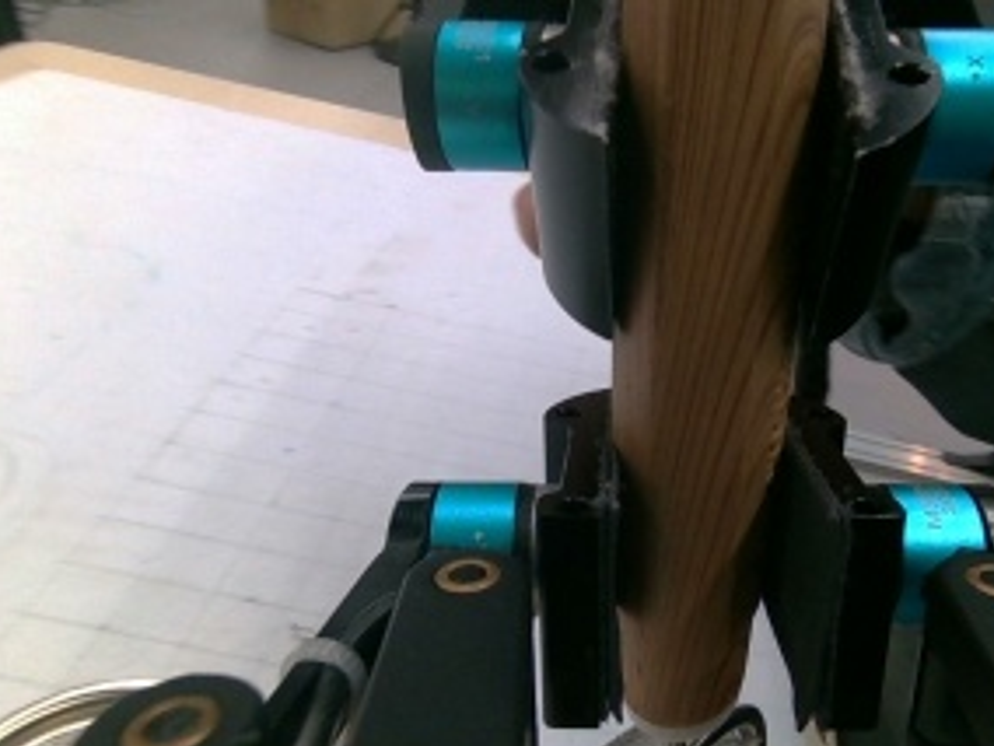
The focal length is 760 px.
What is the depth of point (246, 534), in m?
0.258
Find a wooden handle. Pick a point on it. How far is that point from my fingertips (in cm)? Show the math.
Where the fingertips would meet: pixel (683, 462), depth ≈ 11.2 cm
Wooden handle: pixel (722, 57), depth ≈ 7.0 cm
Ahead = object depth - fingertip depth = 7.0 - 11.2 = -4.2 cm
Right of the fingertips ≈ 0.0 cm
Down from the fingertips ≈ -4.0 cm
Distance = sqrt(ahead^2 + right^2 + down^2) = sqrt((-4.2)^2 + 0.0^2 + (-4.0)^2) = 5.8 cm
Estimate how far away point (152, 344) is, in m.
0.321
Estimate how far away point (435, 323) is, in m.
0.375
